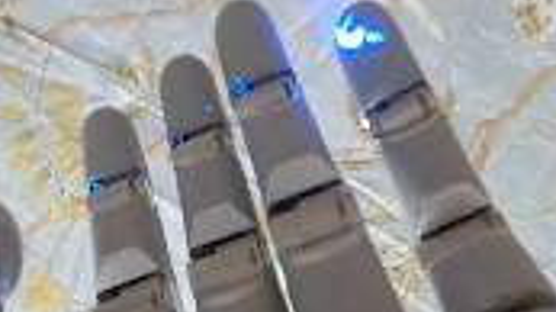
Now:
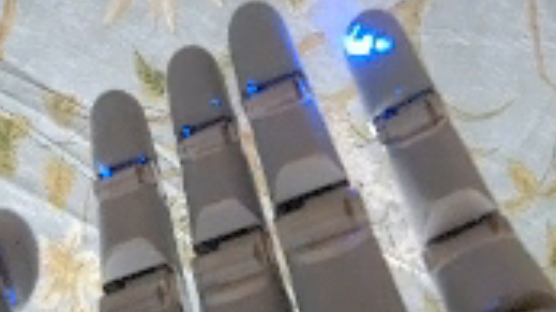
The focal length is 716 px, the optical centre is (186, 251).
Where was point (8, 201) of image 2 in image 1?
hidden
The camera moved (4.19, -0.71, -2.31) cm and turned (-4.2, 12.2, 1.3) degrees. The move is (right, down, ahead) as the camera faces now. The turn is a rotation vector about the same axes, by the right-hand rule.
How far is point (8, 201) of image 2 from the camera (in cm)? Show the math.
Same point in image 1: hidden, so can't triangulate
Depth: about 57.7 cm
